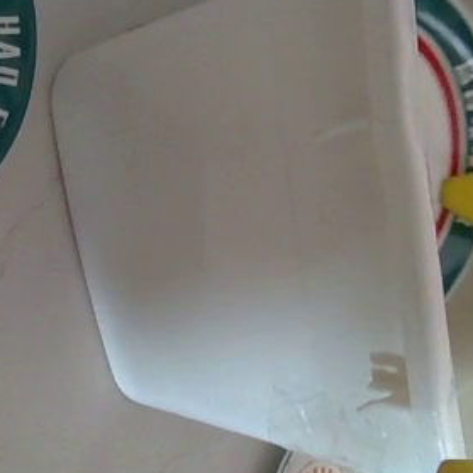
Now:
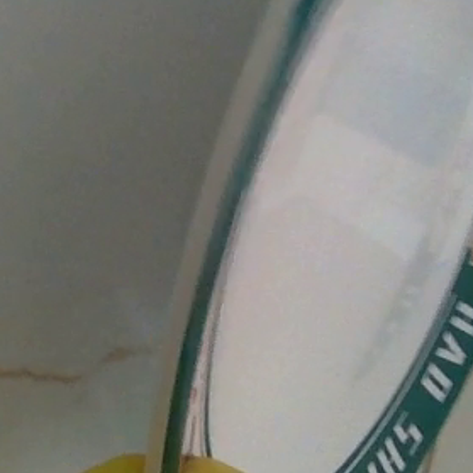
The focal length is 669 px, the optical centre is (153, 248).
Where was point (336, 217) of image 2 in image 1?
out of view
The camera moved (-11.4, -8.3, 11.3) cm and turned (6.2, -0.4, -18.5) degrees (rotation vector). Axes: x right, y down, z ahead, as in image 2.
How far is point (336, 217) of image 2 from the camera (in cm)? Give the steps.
In image 1: out of view, so can't triangulate
Estimated depth ≈ 14.8 cm
